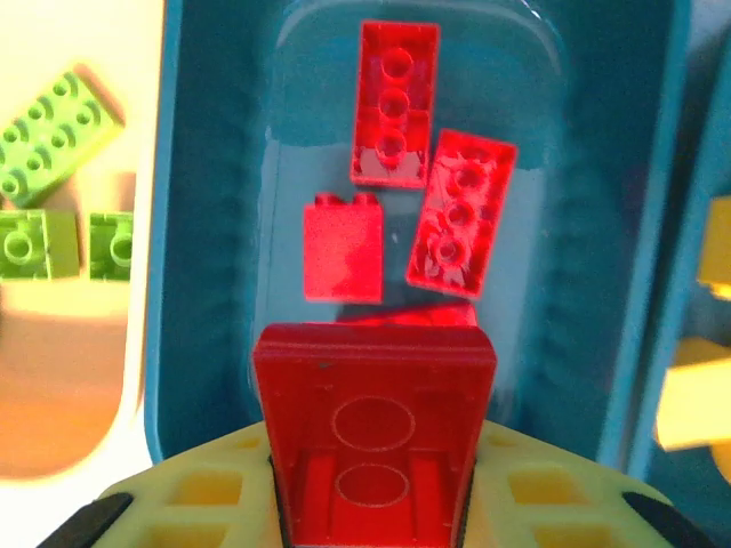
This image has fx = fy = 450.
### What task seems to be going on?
A gripper seems to be sorting toy building bricks into bins by colour.

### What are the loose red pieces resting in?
They are resting in a blue-teal plastic bin.

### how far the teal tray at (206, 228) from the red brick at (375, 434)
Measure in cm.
About 13.0 cm apart.

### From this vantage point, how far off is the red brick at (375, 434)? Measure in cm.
The camera is 6.7 cm from the red brick at (375, 434).

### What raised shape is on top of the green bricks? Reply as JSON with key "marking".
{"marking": "round studs"}

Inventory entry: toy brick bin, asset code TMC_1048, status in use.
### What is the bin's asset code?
The bin's asset code is TMC_1048.

